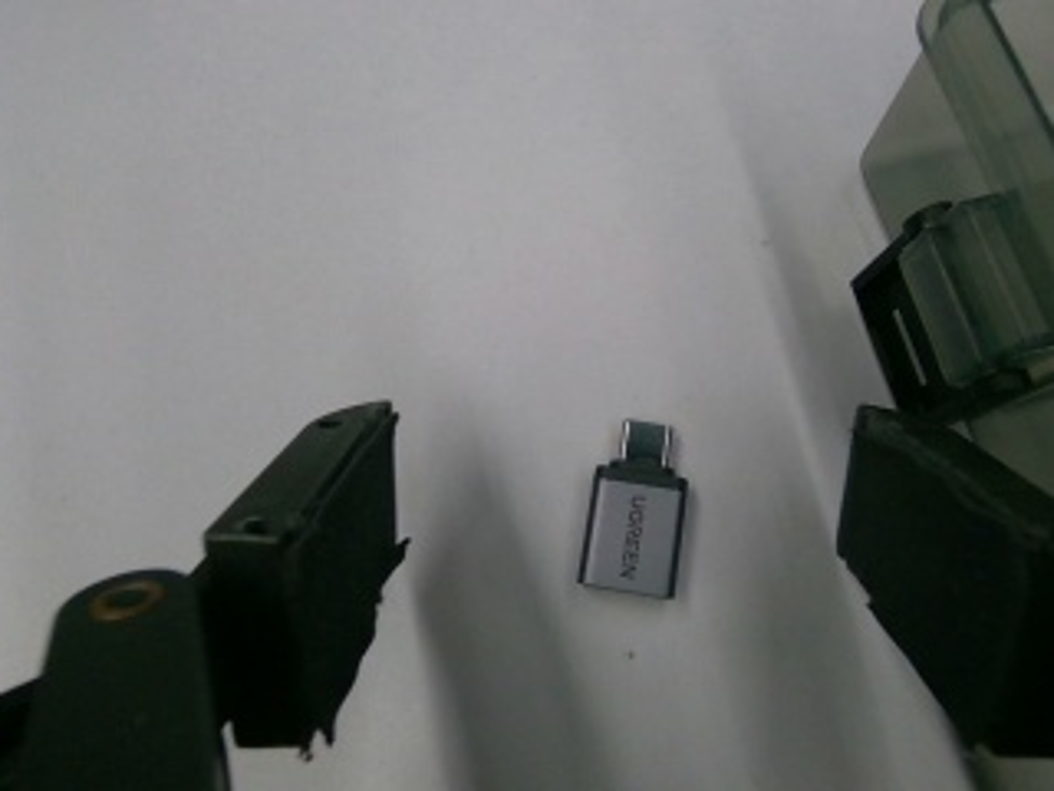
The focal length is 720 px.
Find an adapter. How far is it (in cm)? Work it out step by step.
Pixel: (640, 486)
Edges: (624, 592), (652, 423)
Size in pixels = √((652 - 624)² + (592 - 423)²) = 171 px
True size ≈ 2.6 cm
Distance = focal length · true size / size in pixels = 720 · 2.6 / 171 = 10.9 cm
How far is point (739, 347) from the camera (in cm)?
12.1
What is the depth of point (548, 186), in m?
0.132
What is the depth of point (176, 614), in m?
0.058
